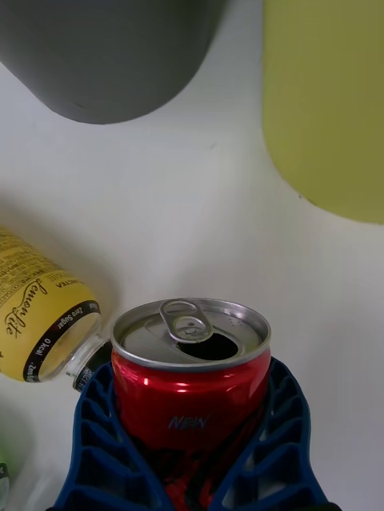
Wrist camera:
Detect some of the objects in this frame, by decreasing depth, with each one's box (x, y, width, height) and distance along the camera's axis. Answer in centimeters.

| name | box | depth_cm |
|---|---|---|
| gray container | [0, 0, 218, 124] | 18.4 |
| yellow plastic bottle | [0, 228, 105, 155] | 15.8 |
| yellow plastic bottle | [263, 0, 121, 223] | 10.8 |

